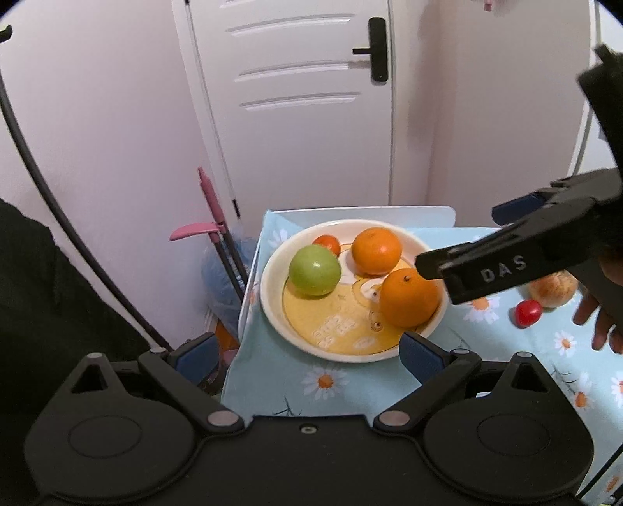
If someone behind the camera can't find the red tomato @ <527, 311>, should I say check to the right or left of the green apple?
Right
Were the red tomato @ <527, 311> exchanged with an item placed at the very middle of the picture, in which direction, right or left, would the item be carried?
Right
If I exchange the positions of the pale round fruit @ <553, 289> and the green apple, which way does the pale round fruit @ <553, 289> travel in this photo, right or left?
Left
